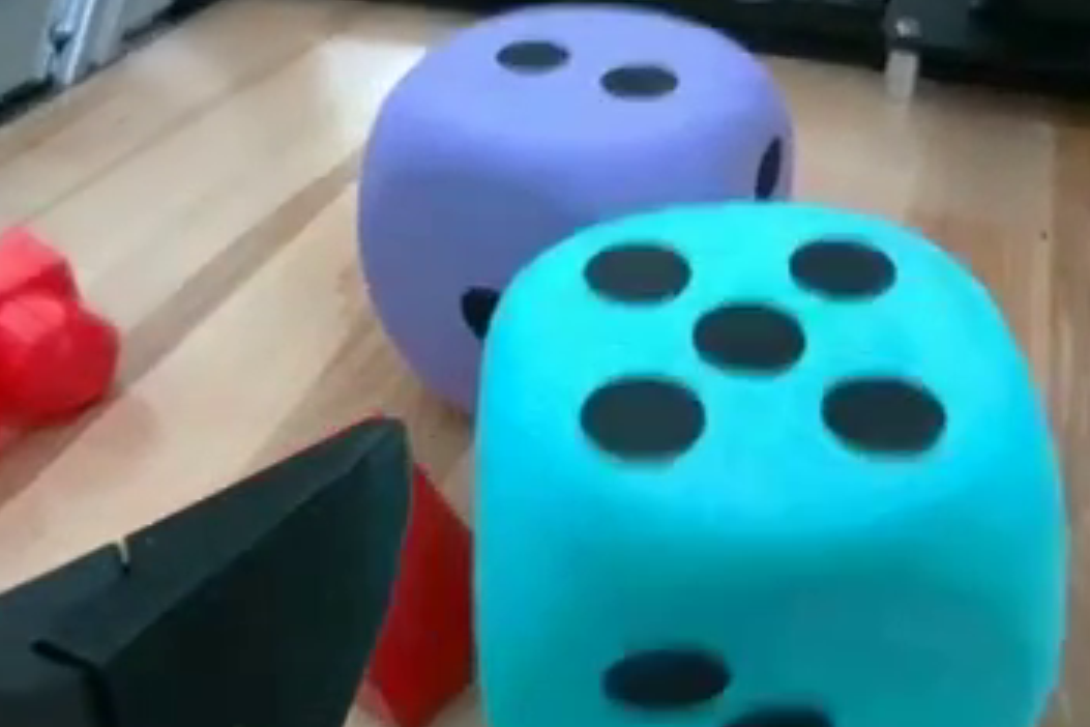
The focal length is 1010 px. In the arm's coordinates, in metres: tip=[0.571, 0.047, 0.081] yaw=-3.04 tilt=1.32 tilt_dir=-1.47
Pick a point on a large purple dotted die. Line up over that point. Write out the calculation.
Large purple dotted die: pixel (566, 166)
Going straight down, the gripper lands at: (755, 627)
Offset right in the picture ≈ -0.032 m
Offset up in the picture ≈ 0.100 m
Picture right, in the arm's axes = (cos(yaw), sin(yaw)) = (cos(-3.04), sin(-3.04)) = (-0.995, -0.101)
Picture up, in the arm's axes = (-sin(yaw), cos(yaw)) = (0.101, -0.995)
Move = offset right × picture right + offset up × picture up = -0.032 × (-0.995, -0.101) + 0.100 × (0.101, -0.995) = (0.042, -0.096) m
Target = tip + move = (0.571, 0.047) + (0.042, -0.096) = (0.613, -0.049) m
Length of the move = √(0.042² + (-0.096)²) = 0.105 m
Already lined up (within 0.02 m)? 0.105 ≥ 0.02, so no
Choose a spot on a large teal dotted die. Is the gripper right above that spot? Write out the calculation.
Large teal dotted die: pixel (749, 504)
Going straight down, the gripper lands at: (755, 627)
Offset right in the picture ≈ -0.001 m
Offset up in the picture ≈ 0.008 m
Picture right, in the arm's axes = (cos(yaw), sin(yaw)) = (cos(-3.04), sin(-3.04)) = (-0.995, -0.101)
Picture up, in the arm's axes = (-sin(yaw), cos(yaw)) = (0.101, -0.995)
Move = offset right × picture right + offset up × picture up = -0.001 × (-0.995, -0.101) + 0.008 × (0.101, -0.995) = (0.002, -0.008) m
Target = tip + move = (0.571, 0.047) + (0.002, -0.008) = (0.573, 0.039) m
Length of the move = √(0.002² + (-0.008)²) = 0.008 m
Lined up (within 0.02 m)? 0.008 < 0.02, so yes
